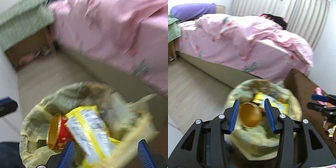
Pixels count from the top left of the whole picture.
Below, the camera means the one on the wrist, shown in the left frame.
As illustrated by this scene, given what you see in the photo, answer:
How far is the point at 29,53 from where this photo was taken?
70.70 inches

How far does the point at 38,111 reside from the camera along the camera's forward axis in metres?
0.269

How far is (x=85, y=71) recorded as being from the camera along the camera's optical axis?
1.192 metres

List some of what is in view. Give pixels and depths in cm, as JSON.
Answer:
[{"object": "yellow snack wrapper", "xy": [91, 130], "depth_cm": 21.8}, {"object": "yellow bag", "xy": [35, 120], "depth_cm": 27.0}]

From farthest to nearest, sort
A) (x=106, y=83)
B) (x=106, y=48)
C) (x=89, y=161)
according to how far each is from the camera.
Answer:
(x=106, y=83) → (x=106, y=48) → (x=89, y=161)

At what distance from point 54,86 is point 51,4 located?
0.962 m

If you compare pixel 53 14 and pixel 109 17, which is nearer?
pixel 109 17

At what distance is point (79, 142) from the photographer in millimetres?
208

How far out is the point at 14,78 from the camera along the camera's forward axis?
1340 mm

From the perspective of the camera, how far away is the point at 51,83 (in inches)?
48.51

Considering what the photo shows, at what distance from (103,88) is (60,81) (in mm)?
972

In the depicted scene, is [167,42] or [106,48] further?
[106,48]

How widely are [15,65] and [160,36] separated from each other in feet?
6.147

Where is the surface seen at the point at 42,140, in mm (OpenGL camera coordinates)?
(-95, -118, -264)

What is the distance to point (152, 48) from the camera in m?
0.404

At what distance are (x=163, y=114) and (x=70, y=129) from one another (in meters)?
0.453

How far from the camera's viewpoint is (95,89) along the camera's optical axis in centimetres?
27.6

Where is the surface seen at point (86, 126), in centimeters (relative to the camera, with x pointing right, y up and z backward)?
(0.3, -7.5, -22.5)
